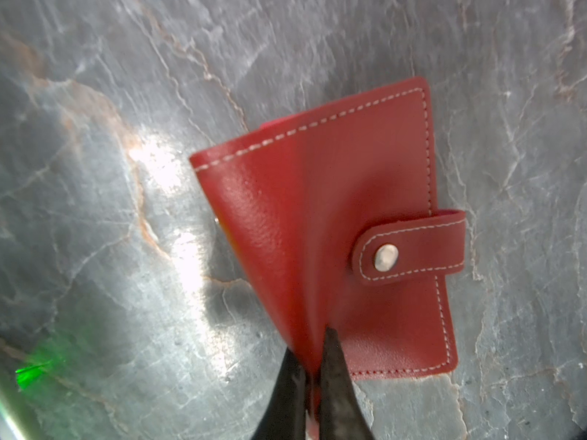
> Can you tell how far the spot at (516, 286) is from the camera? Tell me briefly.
The spot at (516, 286) is at a depth of 11.2cm.
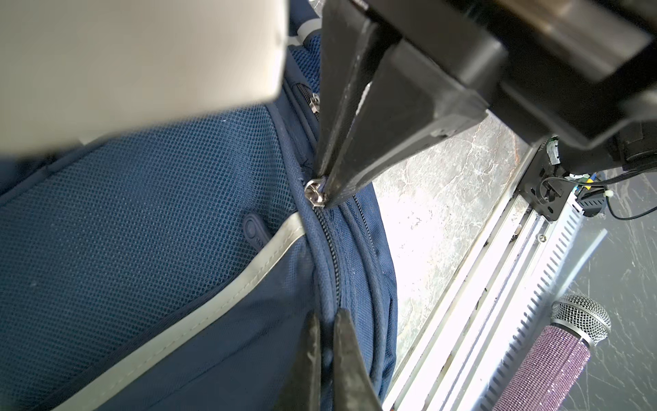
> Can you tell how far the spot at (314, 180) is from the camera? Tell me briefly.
The spot at (314, 180) is at a depth of 11.3cm.
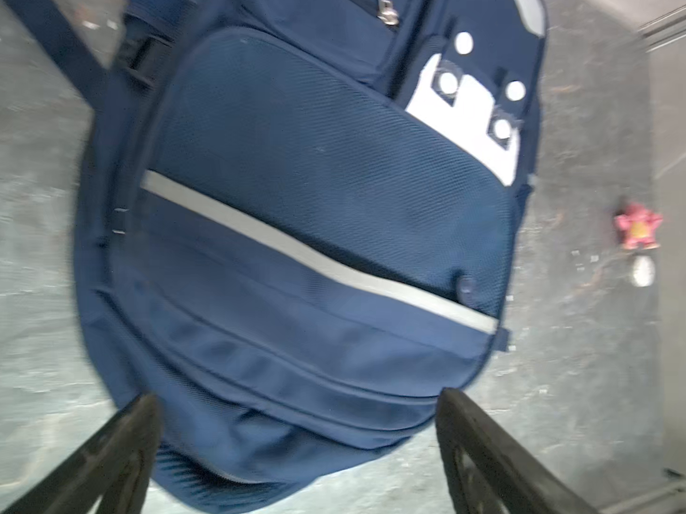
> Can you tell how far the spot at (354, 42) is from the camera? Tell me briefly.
The spot at (354, 42) is at a depth of 19.8cm.
